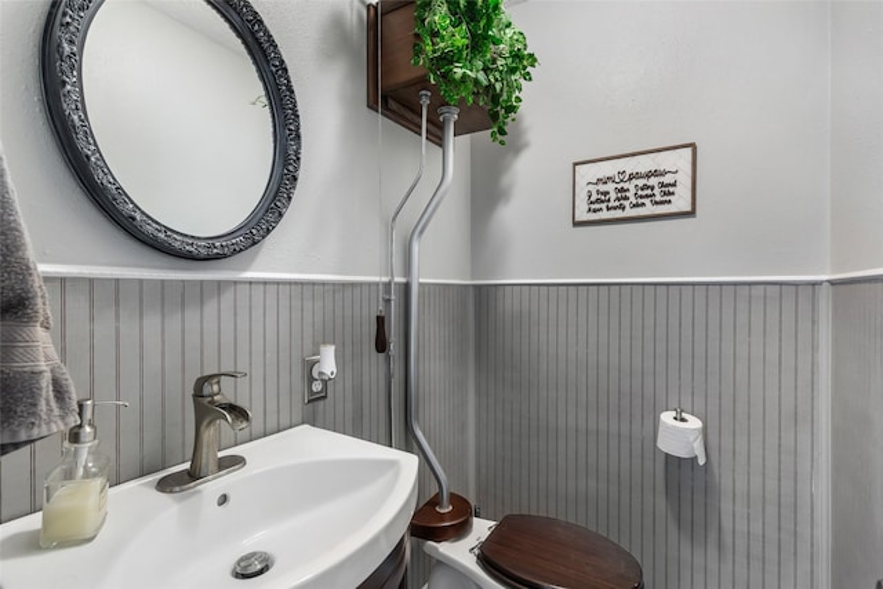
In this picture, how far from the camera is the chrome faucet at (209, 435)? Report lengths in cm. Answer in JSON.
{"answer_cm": 63.7}

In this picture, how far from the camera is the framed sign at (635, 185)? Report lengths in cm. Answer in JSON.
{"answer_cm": 118.4}

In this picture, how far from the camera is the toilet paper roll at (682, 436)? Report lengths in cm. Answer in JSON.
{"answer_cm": 103.6}

